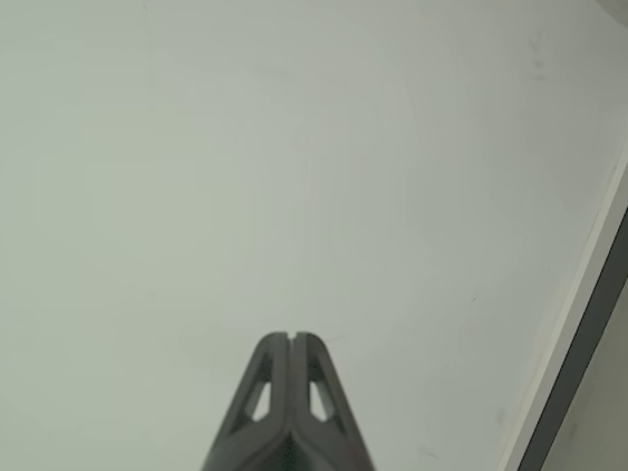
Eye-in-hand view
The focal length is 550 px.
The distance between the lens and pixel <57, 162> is 58.9 cm.
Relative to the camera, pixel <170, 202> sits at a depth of 61.4 cm.
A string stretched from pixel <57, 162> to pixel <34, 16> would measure 14.0 cm.
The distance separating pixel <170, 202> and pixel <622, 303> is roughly 60.2 cm.
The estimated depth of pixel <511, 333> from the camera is 71.6 cm.
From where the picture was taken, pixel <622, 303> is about 73.1 cm away.
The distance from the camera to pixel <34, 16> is 54.0 cm.
